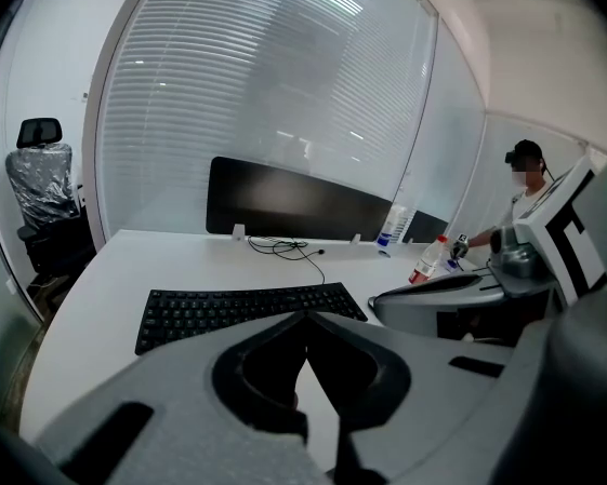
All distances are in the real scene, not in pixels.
Measure point 436,151 to point 398,251, straight line.
68.8 cm

Next, the distance between point 350,342 and point 264,242.
51.9 cm

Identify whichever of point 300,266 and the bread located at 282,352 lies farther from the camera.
No bread in view, so I can't say.

